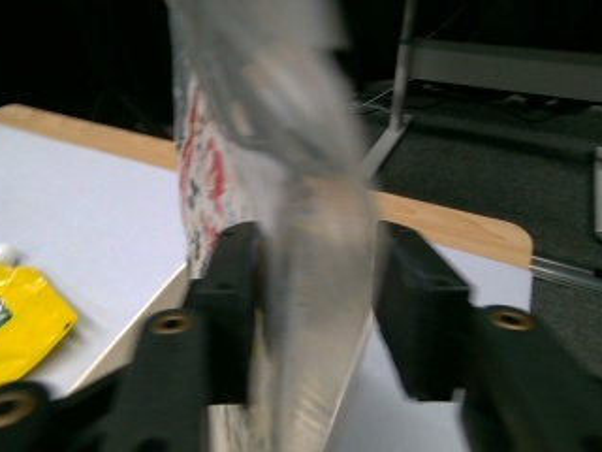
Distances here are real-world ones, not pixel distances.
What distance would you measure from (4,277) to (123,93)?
4.623ft

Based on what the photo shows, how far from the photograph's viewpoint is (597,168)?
4.891 feet

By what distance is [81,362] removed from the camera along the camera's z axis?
0.291 m

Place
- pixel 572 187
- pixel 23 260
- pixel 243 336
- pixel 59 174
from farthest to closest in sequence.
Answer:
1. pixel 572 187
2. pixel 59 174
3. pixel 23 260
4. pixel 243 336

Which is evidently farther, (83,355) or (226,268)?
(83,355)

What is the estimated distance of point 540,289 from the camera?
1146 millimetres

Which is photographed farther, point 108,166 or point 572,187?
point 572,187

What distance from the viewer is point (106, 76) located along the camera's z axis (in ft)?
4.864

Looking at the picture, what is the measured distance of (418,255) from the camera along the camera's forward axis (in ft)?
0.272

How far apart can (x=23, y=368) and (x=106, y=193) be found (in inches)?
8.48

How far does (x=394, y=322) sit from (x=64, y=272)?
0.359m

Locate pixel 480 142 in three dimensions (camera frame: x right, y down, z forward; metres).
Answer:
(0.727, -0.340, 1.695)

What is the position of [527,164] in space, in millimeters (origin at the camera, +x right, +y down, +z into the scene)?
(851, -231, 1579)

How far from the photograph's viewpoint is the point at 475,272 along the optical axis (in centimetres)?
34.7

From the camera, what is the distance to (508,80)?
1.481 metres

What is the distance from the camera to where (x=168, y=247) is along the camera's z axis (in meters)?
0.377

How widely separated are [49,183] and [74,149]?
7.2cm

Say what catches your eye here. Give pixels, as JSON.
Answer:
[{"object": "blurred bag", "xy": [309, 234]}]
